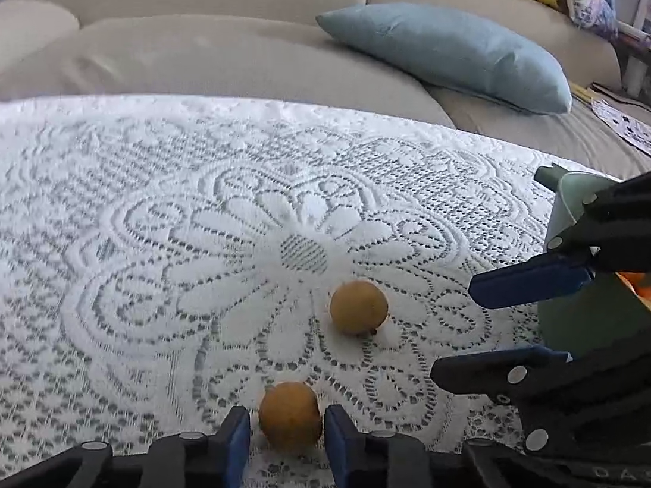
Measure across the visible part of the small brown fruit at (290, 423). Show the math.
Real span: about 2.6 cm
Endpoints: (281, 383), (297, 451)
Span in the image = sqrt((297 - 281)^2 + (451 - 383)^2) = 70 px
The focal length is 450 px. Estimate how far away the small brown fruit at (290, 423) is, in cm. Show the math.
Distance = focal length * real span / span in the image = 450 * 2.6 / 70 = 16.7 cm
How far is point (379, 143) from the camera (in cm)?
39.9
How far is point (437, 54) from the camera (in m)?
0.60
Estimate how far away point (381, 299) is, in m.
0.21
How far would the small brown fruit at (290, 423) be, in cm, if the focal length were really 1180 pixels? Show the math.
Distance = focal length * real span / span in the image = 1180 * 2.6 / 70 = 43.8 cm
